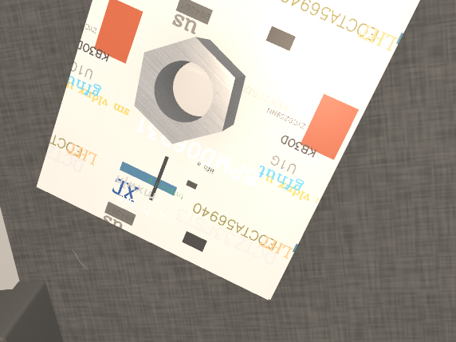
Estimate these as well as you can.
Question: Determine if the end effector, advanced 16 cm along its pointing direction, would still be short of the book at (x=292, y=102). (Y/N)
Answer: N

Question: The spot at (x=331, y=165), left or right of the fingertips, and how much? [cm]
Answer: Estimate: 2.4 cm right.

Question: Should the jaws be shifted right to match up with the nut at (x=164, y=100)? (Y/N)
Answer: N

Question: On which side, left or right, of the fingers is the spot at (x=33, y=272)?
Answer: Confirmed: left.

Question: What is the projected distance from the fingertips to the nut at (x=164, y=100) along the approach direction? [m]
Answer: Roughly 0.100 m ahead of the tips.

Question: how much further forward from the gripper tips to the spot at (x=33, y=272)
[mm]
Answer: Roughly 116 mm ahead of the tips.

